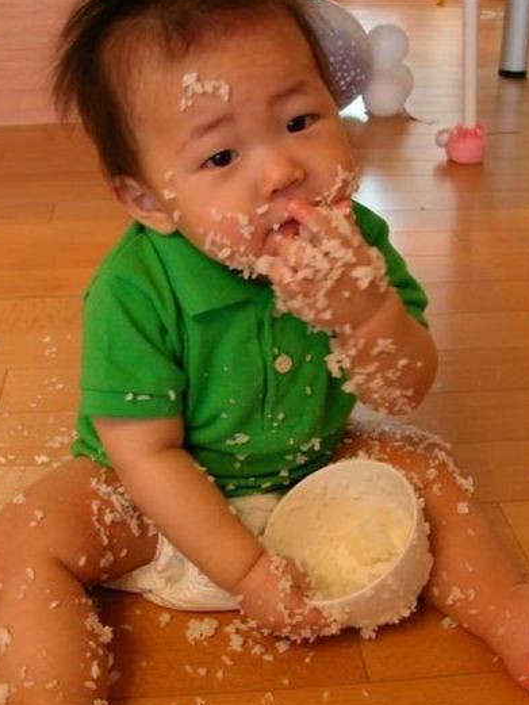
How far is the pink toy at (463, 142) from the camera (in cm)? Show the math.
Edges: (435, 142), (485, 142)
Actual size ≈ 8.8 cm
Size in pixels = 485 − 435 = 50 px
Focal length ≈ 970 px
Depth = focal length × actual size ÷ size in pixels = 970 × 8.8 ÷ 50 = 170.7 cm
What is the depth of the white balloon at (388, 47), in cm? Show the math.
Edges: (386, 23), (386, 70)
Actual size ≈ 9.9 cm
Size in pixels = 70 − 23 = 47 px
Depth = focal length × actual size ÷ size in pixels = 970 × 9.9 ÷ 47 = 204.3 cm
